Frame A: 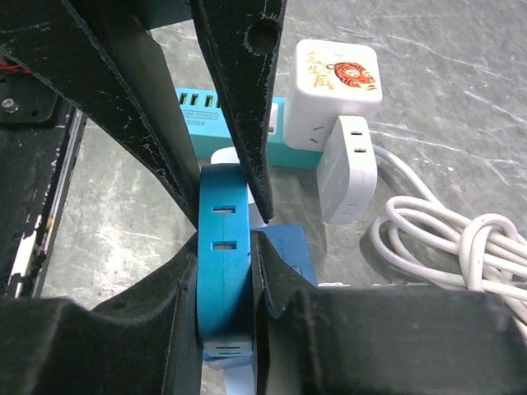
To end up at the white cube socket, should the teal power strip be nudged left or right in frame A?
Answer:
Right.
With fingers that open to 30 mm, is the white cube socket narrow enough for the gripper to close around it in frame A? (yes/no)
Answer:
No.
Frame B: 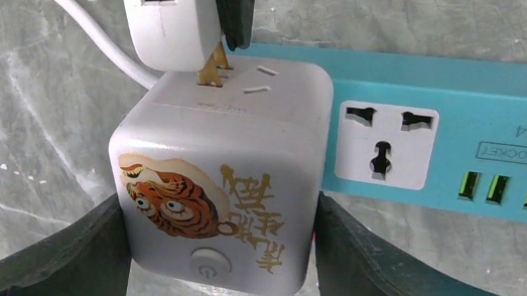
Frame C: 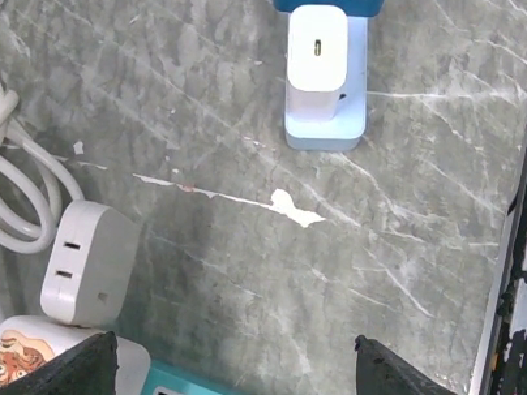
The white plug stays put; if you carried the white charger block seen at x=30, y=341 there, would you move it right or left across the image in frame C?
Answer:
Right.
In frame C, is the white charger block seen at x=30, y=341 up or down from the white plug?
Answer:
Down.
